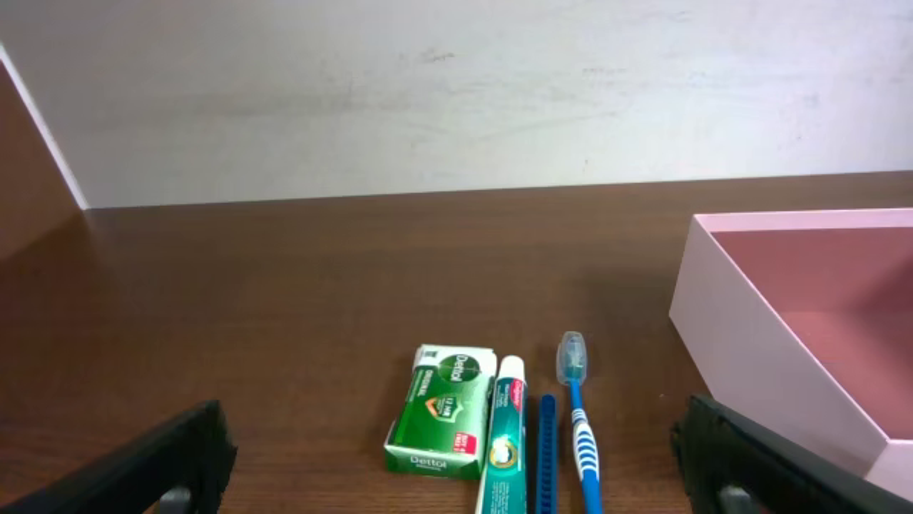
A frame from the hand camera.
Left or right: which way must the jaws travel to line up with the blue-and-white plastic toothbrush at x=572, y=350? Right, no doubt.
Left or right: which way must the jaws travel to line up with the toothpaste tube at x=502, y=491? Right, no doubt.
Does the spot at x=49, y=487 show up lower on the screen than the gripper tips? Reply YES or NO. YES.
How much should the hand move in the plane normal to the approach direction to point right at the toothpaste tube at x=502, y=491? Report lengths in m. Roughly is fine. Go 0.03 m right and 0.15 m down.
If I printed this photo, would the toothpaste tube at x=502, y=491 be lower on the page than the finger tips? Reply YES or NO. YES.
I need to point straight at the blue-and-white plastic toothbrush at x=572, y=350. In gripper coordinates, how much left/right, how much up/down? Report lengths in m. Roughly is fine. You'd move 0.08 m right and 0.13 m down.
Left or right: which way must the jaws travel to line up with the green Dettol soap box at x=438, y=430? Left, no doubt.
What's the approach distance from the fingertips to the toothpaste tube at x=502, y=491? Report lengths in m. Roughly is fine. Roughly 0.10 m ahead of the tips.
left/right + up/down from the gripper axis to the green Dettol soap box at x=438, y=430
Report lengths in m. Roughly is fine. It's 0.01 m left and 0.13 m down.
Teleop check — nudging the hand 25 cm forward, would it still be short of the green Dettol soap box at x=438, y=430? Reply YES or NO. NO
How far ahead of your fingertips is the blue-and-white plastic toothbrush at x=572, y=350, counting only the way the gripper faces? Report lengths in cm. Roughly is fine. 19 cm more.
